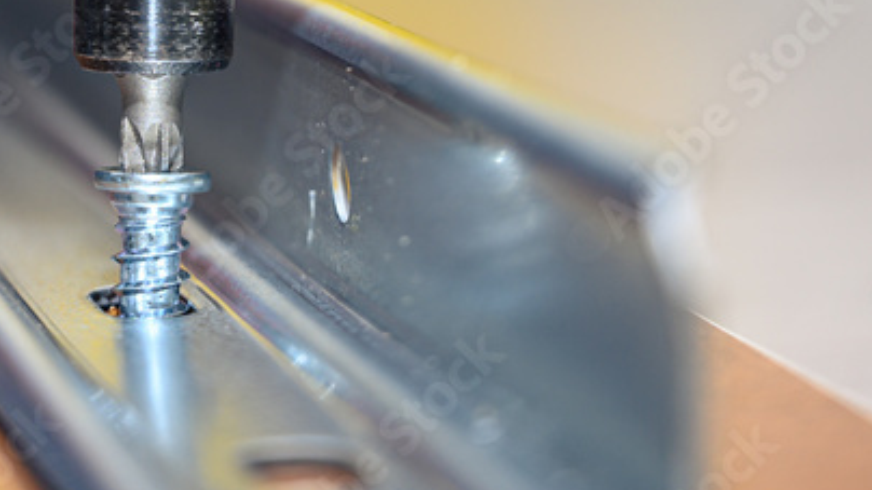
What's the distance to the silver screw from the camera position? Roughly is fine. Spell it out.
Twenty-three centimetres.

